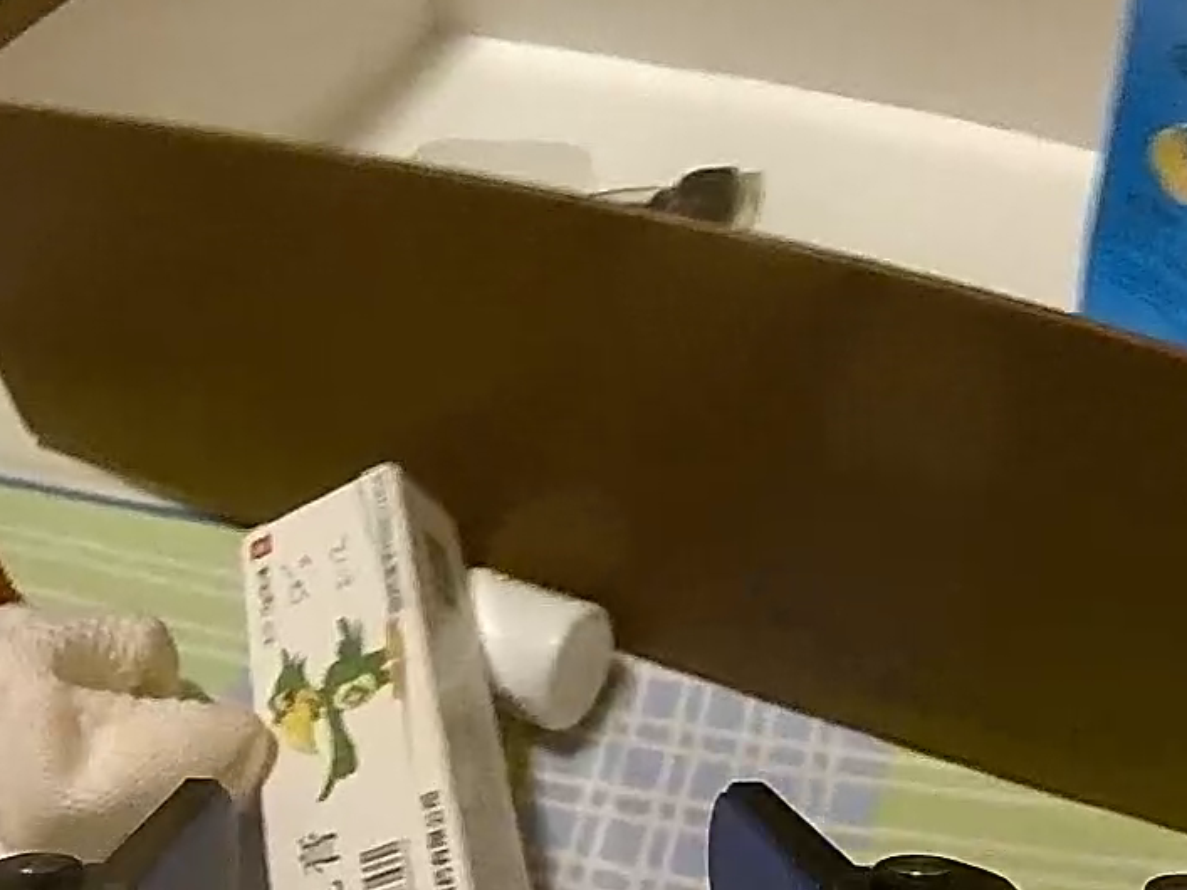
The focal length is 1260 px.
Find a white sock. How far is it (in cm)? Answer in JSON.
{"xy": [39, 716], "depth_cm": 21.2}
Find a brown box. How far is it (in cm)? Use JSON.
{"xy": [811, 523], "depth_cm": 21.4}
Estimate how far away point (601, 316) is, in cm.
20.2
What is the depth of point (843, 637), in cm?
23.2
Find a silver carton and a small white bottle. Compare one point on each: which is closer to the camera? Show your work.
Silver carton: pixel (408, 825), depth ≈ 20.9 cm
Small white bottle: pixel (551, 657), depth ≈ 24.8 cm
Comparison: 20.9 < 24.8
Answer: silver carton
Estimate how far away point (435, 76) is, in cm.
45.3
